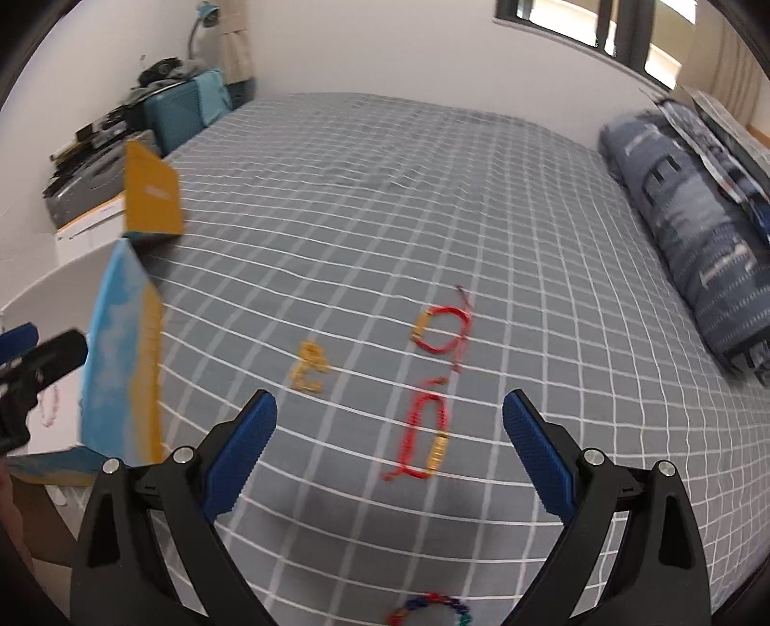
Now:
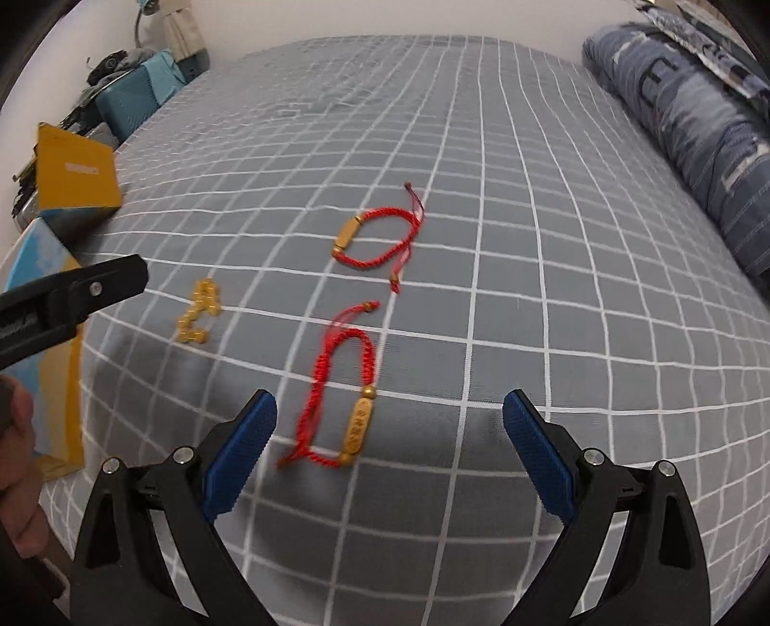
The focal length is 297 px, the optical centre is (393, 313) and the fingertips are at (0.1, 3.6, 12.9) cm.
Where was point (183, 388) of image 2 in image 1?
[301, 425]
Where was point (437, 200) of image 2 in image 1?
[481, 301]
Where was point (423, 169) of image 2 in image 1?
[469, 270]
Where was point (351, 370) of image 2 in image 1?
[432, 420]
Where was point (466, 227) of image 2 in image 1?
[501, 327]
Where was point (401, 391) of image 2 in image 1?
[463, 434]
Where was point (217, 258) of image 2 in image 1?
[314, 323]
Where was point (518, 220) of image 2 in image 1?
[535, 322]
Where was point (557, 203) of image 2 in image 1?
[562, 307]
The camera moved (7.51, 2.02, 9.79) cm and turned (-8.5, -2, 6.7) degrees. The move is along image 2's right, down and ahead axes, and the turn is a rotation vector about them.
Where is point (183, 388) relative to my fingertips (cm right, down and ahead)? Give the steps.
Match in image 1: (301, 425)
Lens distortion: too large to triangulate
Depth by eye ≈ 15.5 cm
Right of the camera ≈ -13.8 cm
Down from the camera ≈ 4.9 cm
Offset = (right, down, depth) - fingertips = (-13.8, 4.9, 15.5) - (0.1, 3.6, 12.9) = (-13.9, 1.3, 2.6) cm
Is that point where the fingertips would close? no
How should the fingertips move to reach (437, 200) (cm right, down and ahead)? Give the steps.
Match in image 1: (481, 301)
Lens distortion: small
With the camera's turn undone = (481, 301) rotated by (8.5, 2, -6.7) degrees = (490, 245)
Parallax in x = 490 - 437 = 53 px
Pixels from centre = 490 - 393 = 97 px
Depth = (focal length · move right - pixels from centre · move ahead) / parallax = (297 · 7.51 - 97 · 9.79) / 53 = (2230.47 - 949.63) / 53 = 1280.84 / 53 = 24.2 cm
Right of the camera ≈ 3.8 cm
Down from the camera ≈ -9.8 cm
Offset = (right, down, depth) - fingertips = (3.8, -9.8, 24.2) - (0.1, 3.6, 12.9) = (3.7, -13.4, 11.3) cm
Is that point where the fingertips would close? no
